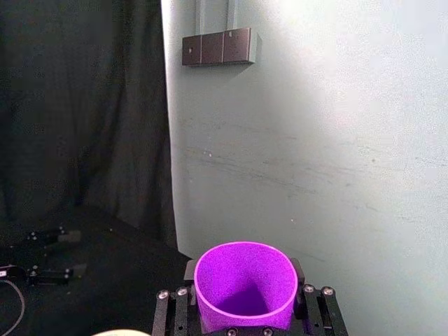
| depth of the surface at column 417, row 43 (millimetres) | 554 |
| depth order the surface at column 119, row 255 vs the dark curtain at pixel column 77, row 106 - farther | dark curtain at pixel column 77, row 106 |
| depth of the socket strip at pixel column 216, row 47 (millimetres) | 823 |
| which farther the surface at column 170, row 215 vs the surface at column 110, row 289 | surface at column 170, row 215 |
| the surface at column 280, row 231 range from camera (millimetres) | 821 |
